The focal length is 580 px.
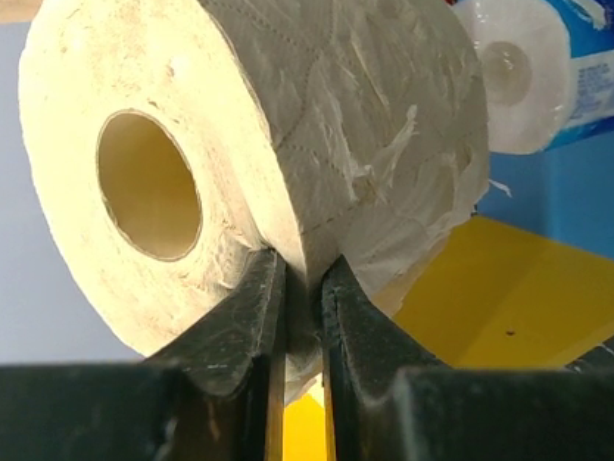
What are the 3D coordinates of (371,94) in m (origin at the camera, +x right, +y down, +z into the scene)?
(0.016, -0.033, 0.140)

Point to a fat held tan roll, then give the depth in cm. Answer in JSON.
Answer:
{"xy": [252, 143], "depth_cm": 12.1}

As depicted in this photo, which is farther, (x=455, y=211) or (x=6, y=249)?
(x=6, y=249)

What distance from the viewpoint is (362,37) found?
14.2cm

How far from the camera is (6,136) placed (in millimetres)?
572

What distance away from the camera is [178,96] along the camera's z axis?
0.424 feet

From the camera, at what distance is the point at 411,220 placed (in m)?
0.157

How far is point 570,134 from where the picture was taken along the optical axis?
0.327 meters

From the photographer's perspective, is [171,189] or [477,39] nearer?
[171,189]

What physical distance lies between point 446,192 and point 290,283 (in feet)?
0.207

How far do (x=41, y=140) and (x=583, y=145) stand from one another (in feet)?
1.293

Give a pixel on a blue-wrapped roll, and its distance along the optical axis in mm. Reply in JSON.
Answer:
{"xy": [574, 55], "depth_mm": 293}

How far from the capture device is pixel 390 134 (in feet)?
0.473

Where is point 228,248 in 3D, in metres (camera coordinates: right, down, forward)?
(-0.019, 0.004, 0.139)

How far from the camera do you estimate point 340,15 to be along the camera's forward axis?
0.457ft

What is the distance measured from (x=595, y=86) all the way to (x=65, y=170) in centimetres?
27.2

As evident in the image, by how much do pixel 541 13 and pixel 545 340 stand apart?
0.208m

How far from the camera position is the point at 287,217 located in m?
0.123

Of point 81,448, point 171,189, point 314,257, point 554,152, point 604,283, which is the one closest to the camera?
point 81,448
